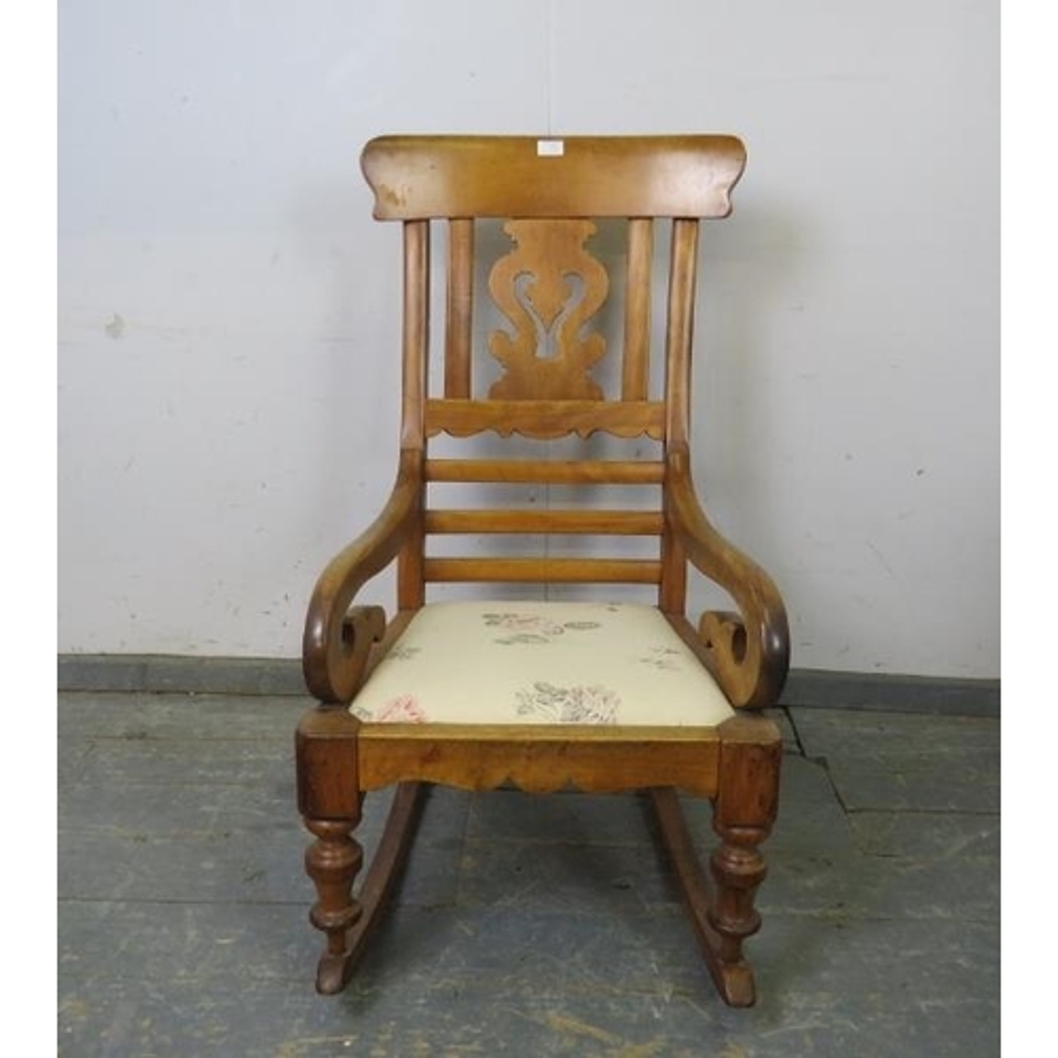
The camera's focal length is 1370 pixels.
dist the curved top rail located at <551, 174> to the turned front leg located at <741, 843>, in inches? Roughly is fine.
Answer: 41 inches
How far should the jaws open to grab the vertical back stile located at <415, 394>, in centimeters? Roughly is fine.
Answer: 3 centimeters
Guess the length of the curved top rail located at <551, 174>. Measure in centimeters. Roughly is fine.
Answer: 57 centimeters
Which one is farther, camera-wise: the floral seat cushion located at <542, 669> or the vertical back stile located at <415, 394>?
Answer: the vertical back stile
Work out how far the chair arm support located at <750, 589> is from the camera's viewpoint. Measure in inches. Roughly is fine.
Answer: 69 inches
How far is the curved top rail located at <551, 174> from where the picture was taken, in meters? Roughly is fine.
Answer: 2.09 meters
